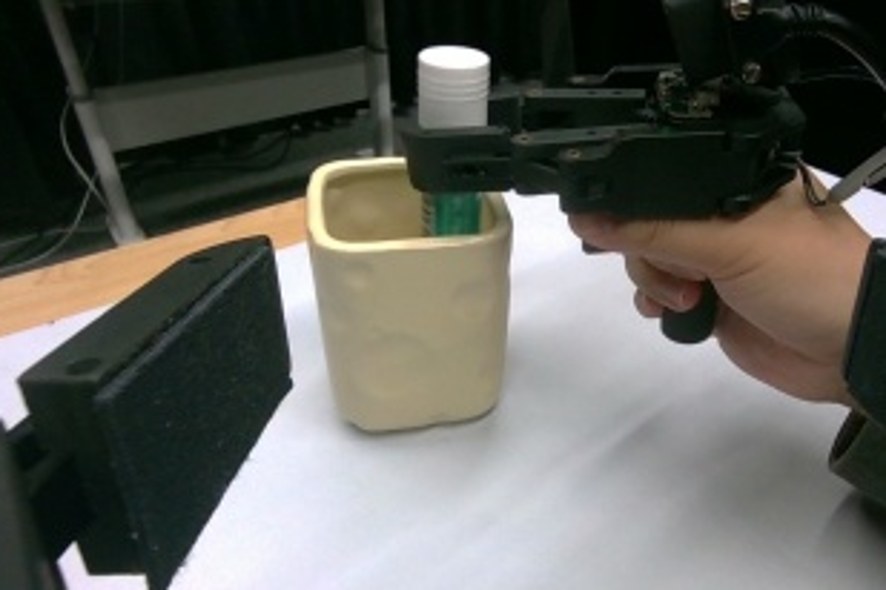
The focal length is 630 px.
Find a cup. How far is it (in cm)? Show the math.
Pixel: (408, 287)
Endpoints: (316, 295), (508, 295)
Apparent size = 508 − 316 = 192 px
Actual size ≈ 8.0 cm
Distance = focal length × actual size ÷ apparent size = 630 × 8.0 ÷ 192 = 26.2 cm
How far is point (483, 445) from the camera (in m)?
0.301
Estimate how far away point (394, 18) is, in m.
2.294
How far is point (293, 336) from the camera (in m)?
0.362
